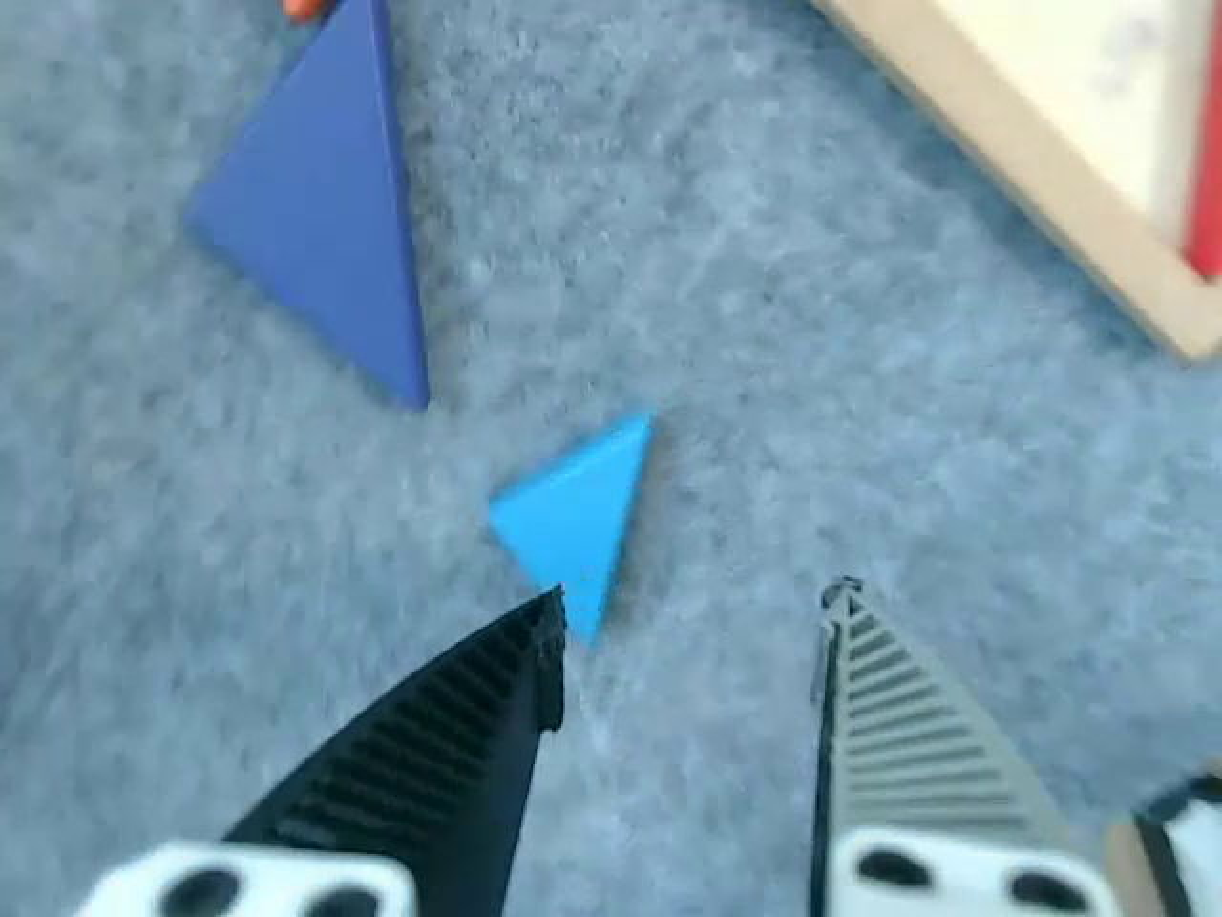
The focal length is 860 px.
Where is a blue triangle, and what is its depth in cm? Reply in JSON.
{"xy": [302, 205], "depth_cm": 13.0}
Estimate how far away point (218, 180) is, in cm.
12.8
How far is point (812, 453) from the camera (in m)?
0.158
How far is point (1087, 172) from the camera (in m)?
0.132
